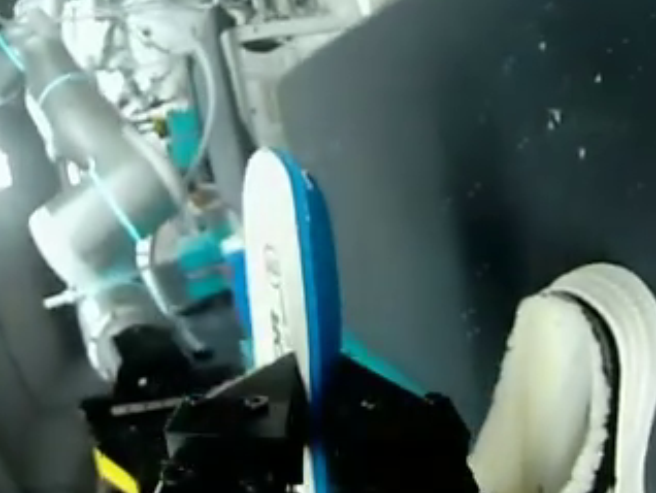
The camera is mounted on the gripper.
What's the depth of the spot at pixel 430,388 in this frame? The spot at pixel 430,388 sits about 441 mm away.
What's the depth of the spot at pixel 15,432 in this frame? The spot at pixel 15,432 sits about 2842 mm away.
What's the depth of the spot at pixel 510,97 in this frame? The spot at pixel 510,97 sits about 226 mm away.
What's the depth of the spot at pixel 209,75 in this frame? The spot at pixel 209,75 sits about 1467 mm away.
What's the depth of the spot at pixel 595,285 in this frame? The spot at pixel 595,285 sits about 179 mm away.
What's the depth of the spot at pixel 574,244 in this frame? The spot at pixel 574,244 sits about 213 mm away.
